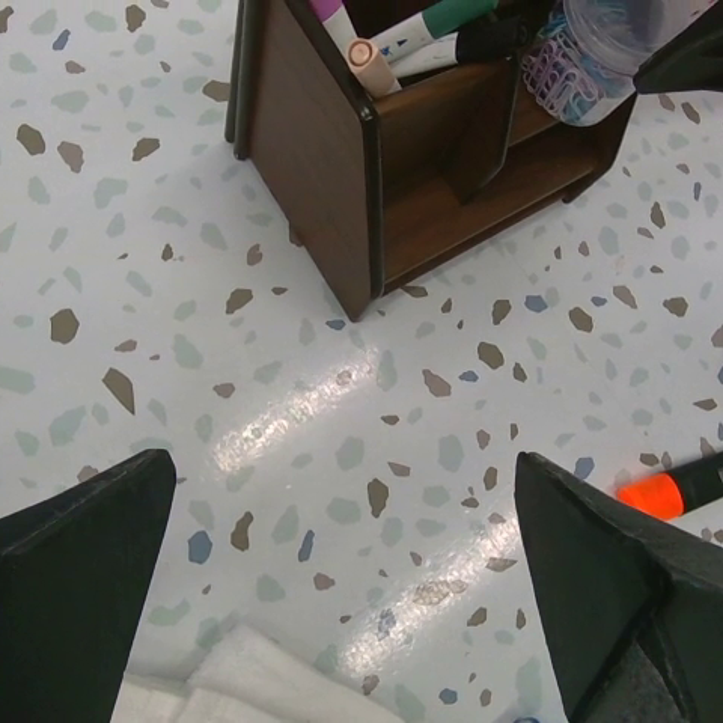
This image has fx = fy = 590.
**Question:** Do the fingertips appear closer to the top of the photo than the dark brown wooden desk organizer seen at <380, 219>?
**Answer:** No.

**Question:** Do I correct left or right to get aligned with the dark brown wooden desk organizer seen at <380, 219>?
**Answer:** Pretty sure it's right.

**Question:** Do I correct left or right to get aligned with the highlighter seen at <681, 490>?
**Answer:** Pretty sure it's right.

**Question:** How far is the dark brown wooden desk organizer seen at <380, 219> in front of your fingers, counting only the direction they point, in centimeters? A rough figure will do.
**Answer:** It's 14 centimeters.

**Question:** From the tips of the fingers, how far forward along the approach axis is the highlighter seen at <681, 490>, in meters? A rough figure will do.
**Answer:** Something like 0.09 meters.

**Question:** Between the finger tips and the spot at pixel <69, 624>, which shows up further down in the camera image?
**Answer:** The spot at pixel <69, 624> is further down in the camera image.

